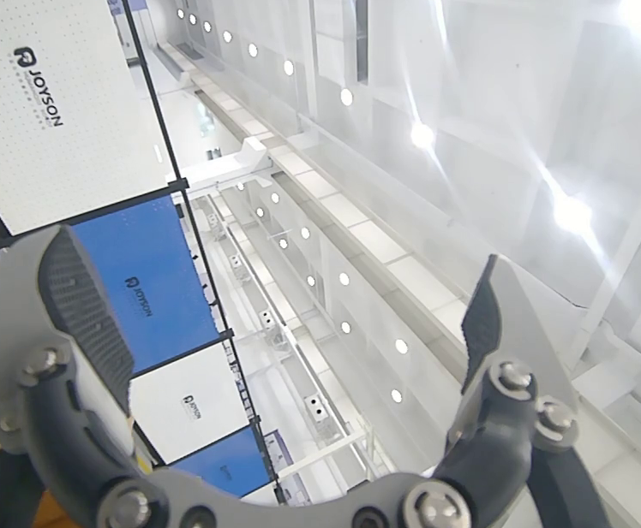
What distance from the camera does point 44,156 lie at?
6.718 ft

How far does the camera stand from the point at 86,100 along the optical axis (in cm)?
199.8

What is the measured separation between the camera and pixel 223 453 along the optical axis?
175.01 inches

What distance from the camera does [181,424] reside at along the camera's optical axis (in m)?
3.890

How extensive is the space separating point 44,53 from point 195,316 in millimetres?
2067

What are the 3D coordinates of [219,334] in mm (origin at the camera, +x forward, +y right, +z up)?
(3462, -848, -600)

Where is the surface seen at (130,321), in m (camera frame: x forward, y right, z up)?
(2.960, -1.407, -0.434)

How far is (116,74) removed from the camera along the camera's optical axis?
199.6 cm

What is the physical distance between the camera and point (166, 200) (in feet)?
8.370

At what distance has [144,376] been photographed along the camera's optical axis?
130.99 inches

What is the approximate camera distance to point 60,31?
1768 millimetres

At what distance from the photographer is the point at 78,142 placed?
82.31 inches

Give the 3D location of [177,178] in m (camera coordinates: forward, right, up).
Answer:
(2.502, -0.897, 0.541)

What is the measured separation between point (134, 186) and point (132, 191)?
0.104 ft
